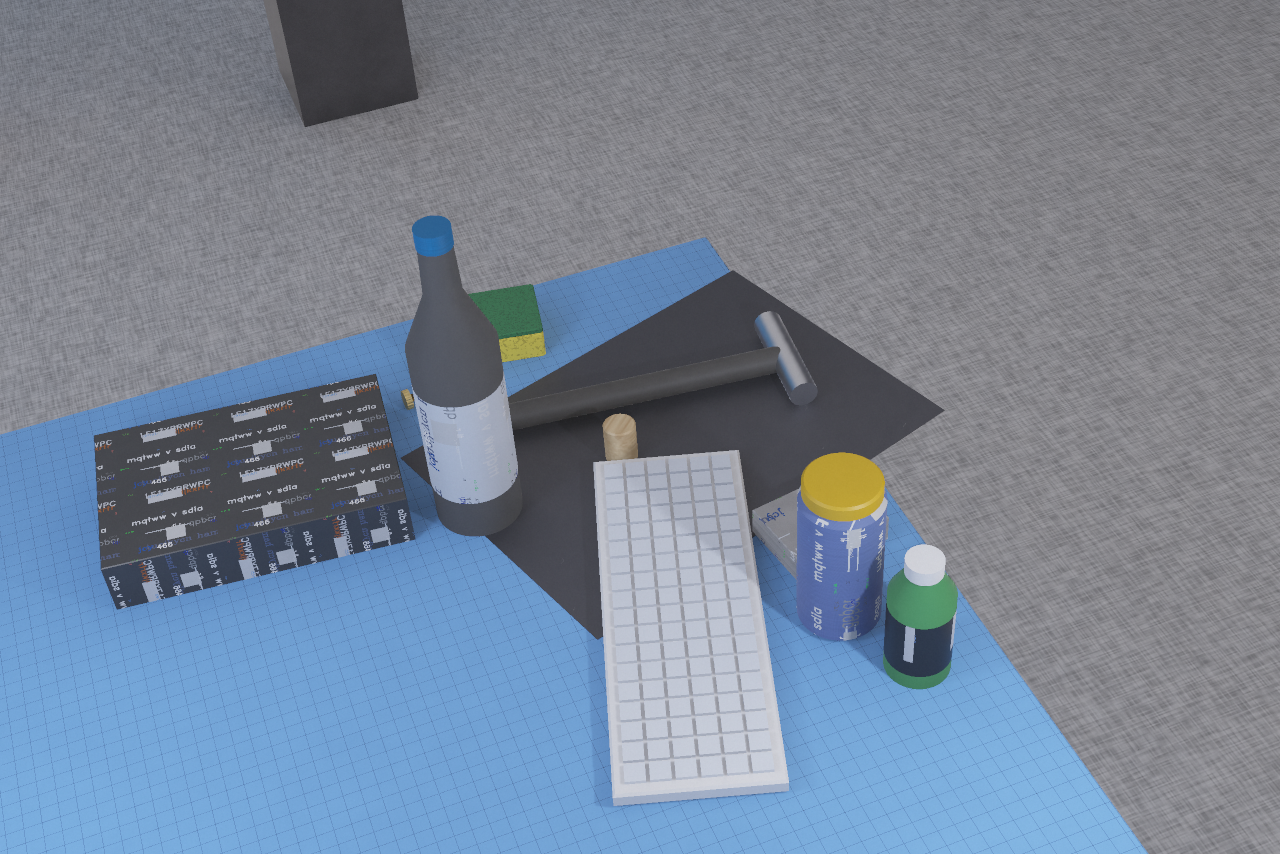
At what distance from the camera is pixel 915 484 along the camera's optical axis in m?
2.483

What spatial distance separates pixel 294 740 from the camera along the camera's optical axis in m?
1.320

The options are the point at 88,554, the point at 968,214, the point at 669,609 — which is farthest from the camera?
the point at 968,214

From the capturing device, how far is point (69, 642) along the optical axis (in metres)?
1.409

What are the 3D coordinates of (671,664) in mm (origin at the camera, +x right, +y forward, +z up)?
(25, 1331, -186)

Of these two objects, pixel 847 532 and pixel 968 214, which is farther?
pixel 968 214

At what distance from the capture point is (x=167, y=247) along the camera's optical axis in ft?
9.944

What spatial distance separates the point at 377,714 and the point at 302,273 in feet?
5.680

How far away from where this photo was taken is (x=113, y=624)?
1421 millimetres

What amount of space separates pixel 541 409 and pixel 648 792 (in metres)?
0.428

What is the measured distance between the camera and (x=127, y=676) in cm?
137.8

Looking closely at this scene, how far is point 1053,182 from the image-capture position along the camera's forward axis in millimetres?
3017

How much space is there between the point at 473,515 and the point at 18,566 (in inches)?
15.78

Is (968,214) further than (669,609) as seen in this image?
Yes

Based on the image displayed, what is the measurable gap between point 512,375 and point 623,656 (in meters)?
0.383

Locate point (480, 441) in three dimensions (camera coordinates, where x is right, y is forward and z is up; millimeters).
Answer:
(-131, 1399, -12)

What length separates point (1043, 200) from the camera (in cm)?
297.9
